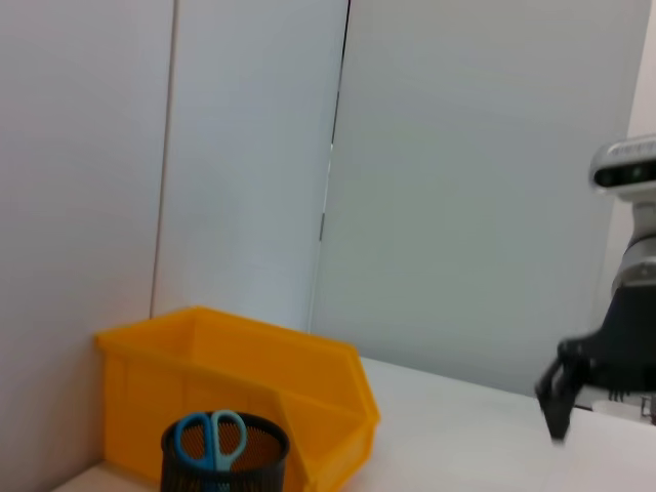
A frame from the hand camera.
Operator: How far into the scene is the spot at [210, 397], counting from the camera? Tell me briefly.
Robot: It's 484 millimetres away.
Operator: So how far away from us is the spot at [539, 146] in this picture? Tell me briefly.
Robot: Maybe 827 millimetres.
Operator: Say how far the spot at [210, 397] is from the spot at [539, 146]. Tell me briefly.
Robot: It's about 565 millimetres.
Operator: How far off is the spot at [228, 327] from whoever took this picture? Tell me briefly.
Robot: I'd say 624 millimetres.
Operator: how far is it the spot at [433, 221] to the spot at [46, 126]
Tell me briefly.
Robot: Straight line: 573 millimetres.
